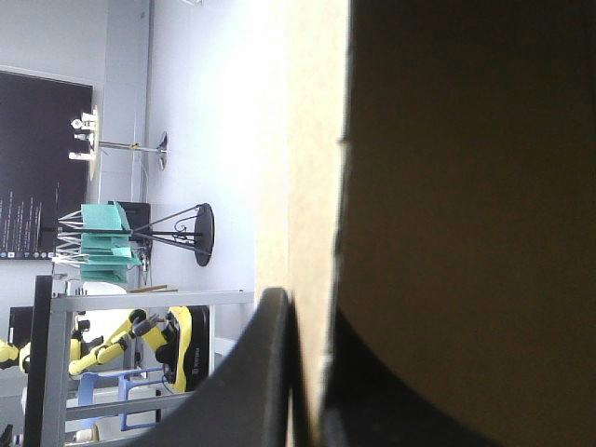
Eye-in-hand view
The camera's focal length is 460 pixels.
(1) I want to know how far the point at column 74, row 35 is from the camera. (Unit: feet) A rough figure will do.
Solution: Approximately 13 feet
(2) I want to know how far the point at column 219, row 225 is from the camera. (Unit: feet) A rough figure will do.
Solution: Approximately 9 feet
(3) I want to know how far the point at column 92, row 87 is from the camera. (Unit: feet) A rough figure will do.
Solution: Approximately 13 feet
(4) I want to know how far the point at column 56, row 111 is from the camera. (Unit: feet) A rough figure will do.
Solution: Approximately 13 feet
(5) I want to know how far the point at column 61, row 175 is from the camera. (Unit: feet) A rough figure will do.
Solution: Approximately 12 feet
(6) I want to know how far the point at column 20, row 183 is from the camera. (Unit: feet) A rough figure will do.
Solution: Approximately 12 feet
